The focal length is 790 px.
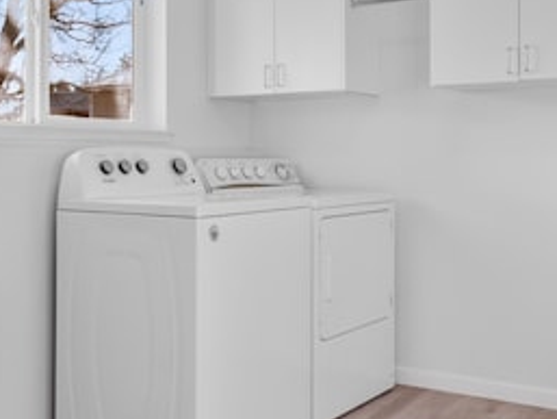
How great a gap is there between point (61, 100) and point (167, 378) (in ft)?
3.95

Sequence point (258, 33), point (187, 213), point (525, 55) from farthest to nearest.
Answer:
point (258, 33)
point (525, 55)
point (187, 213)

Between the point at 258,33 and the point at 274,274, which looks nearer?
the point at 274,274

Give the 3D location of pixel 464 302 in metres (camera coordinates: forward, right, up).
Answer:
(3.56, 0.84, -0.42)

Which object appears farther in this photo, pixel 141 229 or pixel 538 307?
pixel 538 307

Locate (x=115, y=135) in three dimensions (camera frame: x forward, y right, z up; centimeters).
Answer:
(319, -65, 30)

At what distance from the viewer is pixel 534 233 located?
11.0 feet

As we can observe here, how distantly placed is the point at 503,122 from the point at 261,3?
3.99 feet

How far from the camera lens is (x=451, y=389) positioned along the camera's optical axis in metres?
3.62

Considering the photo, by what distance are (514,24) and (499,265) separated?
105 centimetres

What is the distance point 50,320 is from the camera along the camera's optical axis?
295 cm

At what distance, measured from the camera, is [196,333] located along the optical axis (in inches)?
98.8

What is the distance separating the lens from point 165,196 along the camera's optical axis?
3131mm

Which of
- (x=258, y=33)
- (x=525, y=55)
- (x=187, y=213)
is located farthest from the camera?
(x=258, y=33)

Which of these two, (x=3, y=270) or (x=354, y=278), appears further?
(x=354, y=278)

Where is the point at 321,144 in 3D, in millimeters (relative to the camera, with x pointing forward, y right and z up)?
(3894, 216, 325)

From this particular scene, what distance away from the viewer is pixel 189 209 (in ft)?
8.19

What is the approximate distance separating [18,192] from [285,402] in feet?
3.99

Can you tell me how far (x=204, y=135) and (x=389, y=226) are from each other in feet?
3.14

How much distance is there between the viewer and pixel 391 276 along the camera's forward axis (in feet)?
11.8

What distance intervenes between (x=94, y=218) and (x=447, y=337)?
1739 mm

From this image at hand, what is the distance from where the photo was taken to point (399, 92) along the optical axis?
144 inches

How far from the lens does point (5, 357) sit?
2784mm
